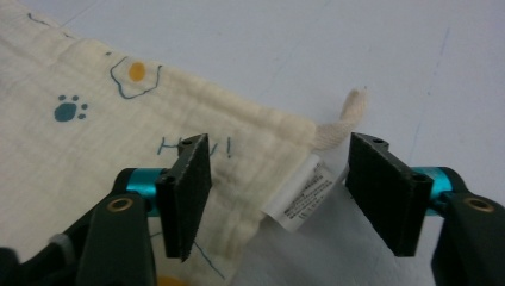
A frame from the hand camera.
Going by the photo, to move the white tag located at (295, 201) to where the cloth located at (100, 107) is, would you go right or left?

Left.

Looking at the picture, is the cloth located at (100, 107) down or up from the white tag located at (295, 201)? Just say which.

Up.

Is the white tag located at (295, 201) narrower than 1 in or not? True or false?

True.

